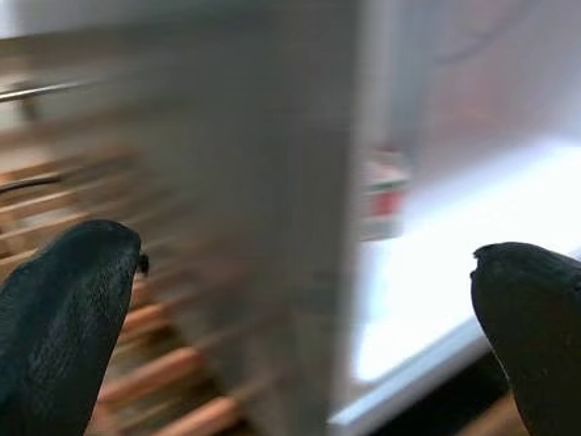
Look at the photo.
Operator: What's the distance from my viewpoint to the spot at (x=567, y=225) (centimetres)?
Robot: 40.7
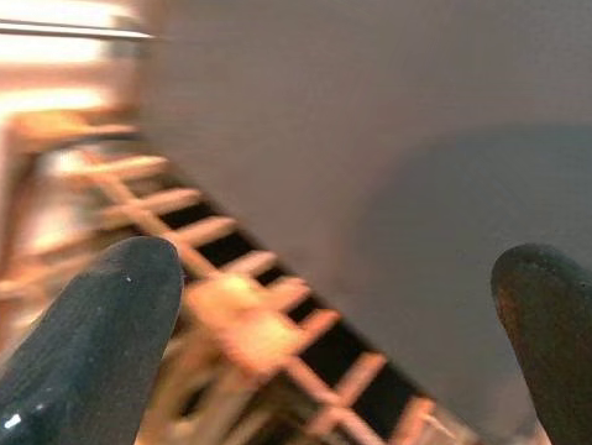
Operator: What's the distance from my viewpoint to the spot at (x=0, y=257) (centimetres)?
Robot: 48.8
